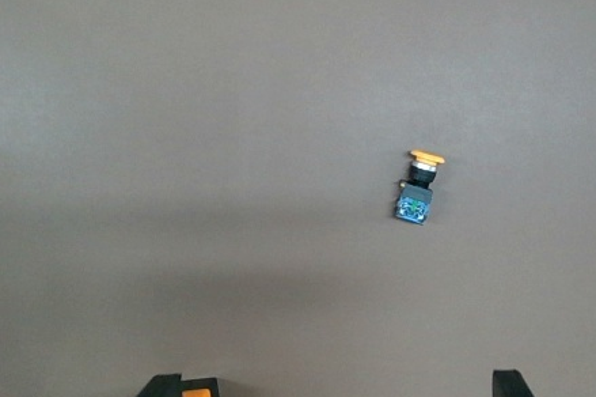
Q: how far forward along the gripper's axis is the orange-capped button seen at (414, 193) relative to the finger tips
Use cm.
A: 41.3
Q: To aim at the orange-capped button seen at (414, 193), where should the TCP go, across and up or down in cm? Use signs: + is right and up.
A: (6.1, 0.8)
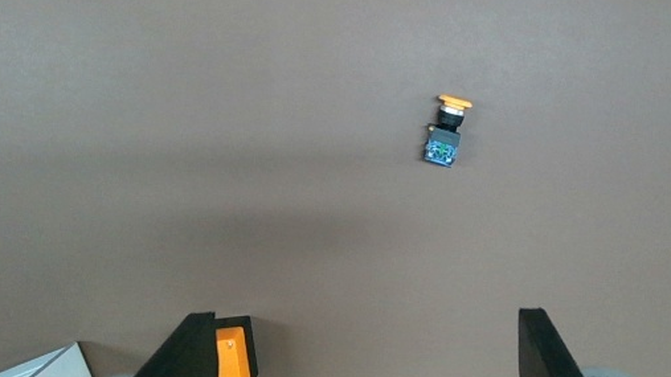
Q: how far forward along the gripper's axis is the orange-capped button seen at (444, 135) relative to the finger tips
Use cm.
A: 41.4
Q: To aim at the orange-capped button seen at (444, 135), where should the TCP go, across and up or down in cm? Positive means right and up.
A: (6.2, 0.9)
